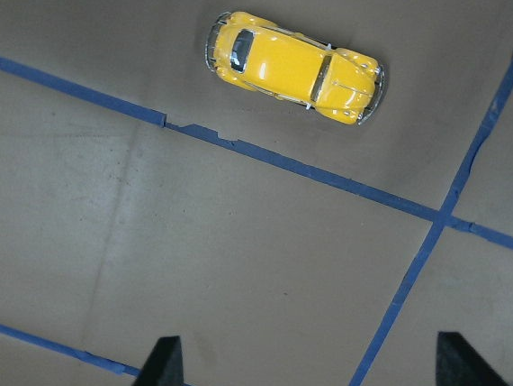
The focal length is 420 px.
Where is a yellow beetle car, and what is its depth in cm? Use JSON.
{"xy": [256, 55], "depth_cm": 27.0}
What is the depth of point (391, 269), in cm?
35.3
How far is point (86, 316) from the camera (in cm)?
38.0
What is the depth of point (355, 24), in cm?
29.9
